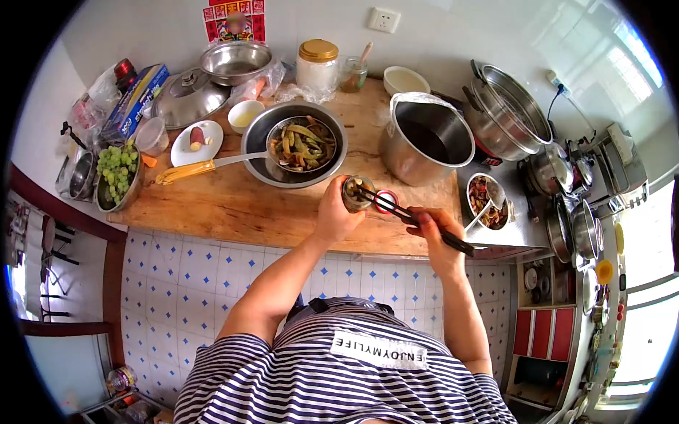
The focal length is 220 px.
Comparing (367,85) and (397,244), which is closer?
(397,244)

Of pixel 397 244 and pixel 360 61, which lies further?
pixel 360 61

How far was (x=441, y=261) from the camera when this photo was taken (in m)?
0.300

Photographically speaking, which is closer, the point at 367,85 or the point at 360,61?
the point at 360,61

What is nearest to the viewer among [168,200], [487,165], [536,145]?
[168,200]

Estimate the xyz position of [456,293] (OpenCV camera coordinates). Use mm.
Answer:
(182, 125, 298)

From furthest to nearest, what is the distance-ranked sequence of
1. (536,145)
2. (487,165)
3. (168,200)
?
1. (487,165)
2. (536,145)
3. (168,200)

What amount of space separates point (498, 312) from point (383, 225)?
62.63 inches

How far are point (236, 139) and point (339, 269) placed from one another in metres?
1.010

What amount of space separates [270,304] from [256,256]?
3.577 ft

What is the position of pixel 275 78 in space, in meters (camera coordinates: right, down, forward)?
(-0.205, -0.425, 0.601)

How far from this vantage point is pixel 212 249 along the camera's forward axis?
1.288 m

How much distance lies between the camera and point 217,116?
59.1 cm

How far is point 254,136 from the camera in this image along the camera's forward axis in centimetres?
49.8

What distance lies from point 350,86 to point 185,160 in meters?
0.563

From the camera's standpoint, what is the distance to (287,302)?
0.346 m

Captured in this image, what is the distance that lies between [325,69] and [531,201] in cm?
101.2

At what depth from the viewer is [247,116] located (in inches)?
22.21

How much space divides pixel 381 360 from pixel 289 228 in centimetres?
35.5

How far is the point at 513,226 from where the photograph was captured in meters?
0.667

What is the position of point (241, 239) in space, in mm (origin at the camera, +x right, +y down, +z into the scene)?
(-231, 62, 491)

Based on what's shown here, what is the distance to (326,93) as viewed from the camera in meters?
0.653

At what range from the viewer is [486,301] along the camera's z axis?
4.544 feet
